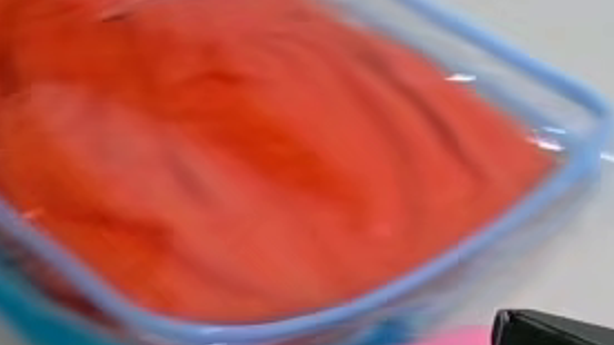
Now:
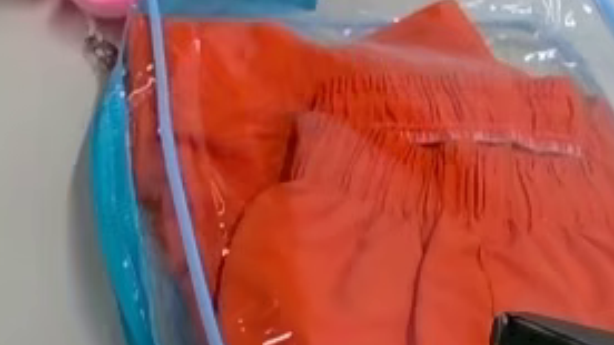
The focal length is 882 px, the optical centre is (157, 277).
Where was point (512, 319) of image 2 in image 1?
on the gripper
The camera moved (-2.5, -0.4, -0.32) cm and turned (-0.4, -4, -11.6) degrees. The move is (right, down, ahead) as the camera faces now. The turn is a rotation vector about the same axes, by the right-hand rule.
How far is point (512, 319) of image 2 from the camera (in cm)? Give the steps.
In image 1: it moves with the camera, so can't triangulate
Depth by eye ≈ 10.1 cm
